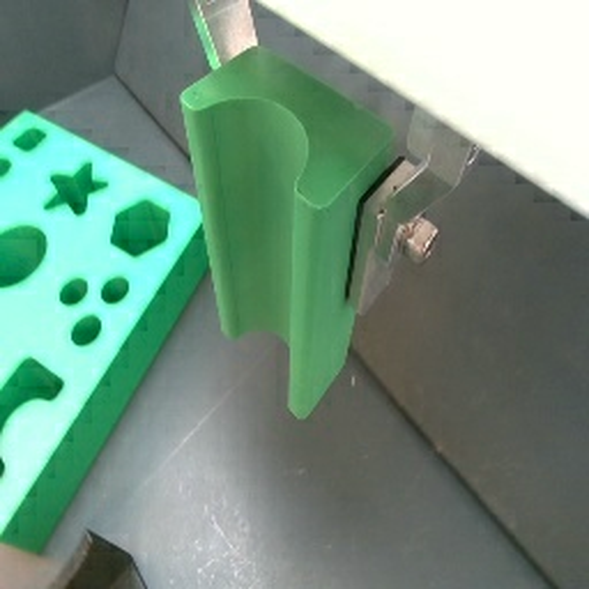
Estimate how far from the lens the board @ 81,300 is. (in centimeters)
29.9 cm.
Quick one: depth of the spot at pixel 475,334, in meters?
Maybe 0.268 m.
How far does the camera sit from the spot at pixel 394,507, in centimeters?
Approximately 27.0 cm.
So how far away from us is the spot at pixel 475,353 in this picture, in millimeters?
The camera is 268 mm from the spot at pixel 475,353.
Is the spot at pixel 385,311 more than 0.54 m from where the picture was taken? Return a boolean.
False
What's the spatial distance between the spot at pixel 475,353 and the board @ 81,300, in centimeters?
Looks like 31.6 cm.
